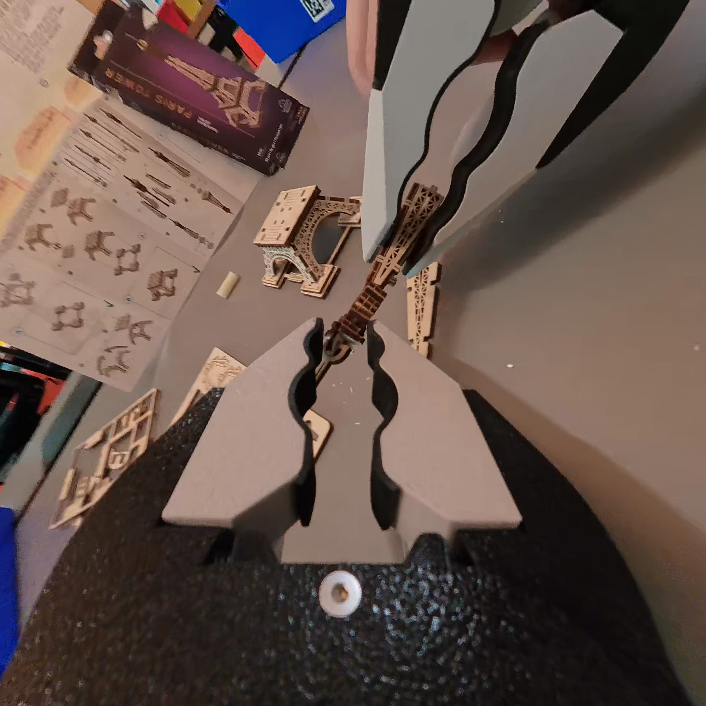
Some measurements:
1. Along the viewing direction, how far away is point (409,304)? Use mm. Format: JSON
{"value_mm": 191}
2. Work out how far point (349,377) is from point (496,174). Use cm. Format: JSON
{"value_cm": 12.0}
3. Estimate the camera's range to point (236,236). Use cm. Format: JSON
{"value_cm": 38.1}
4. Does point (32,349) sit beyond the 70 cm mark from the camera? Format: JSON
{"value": false}
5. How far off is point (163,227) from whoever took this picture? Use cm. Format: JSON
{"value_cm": 37.0}
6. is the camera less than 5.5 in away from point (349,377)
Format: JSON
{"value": false}
